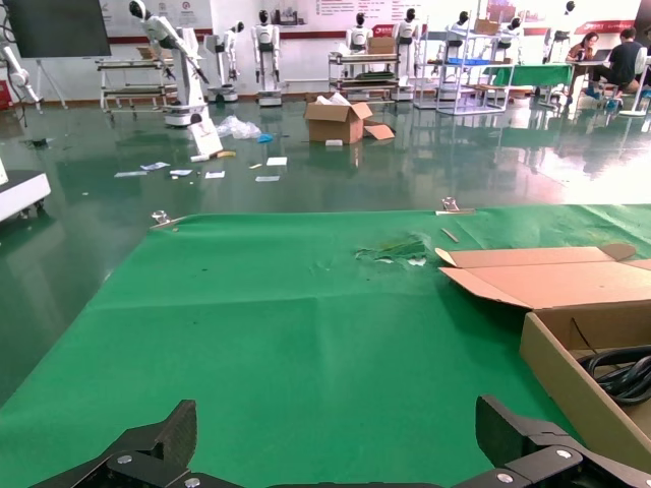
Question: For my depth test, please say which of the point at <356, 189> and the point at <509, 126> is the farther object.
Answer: the point at <509, 126>

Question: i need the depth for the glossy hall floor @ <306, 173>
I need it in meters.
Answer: roughly 3.27 m

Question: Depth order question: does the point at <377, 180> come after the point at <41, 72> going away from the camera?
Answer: no

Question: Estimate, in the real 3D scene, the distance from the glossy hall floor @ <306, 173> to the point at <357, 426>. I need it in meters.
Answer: roughly 3.01 m

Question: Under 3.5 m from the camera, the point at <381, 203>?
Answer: yes

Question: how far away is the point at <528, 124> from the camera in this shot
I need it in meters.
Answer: roughly 4.54 m

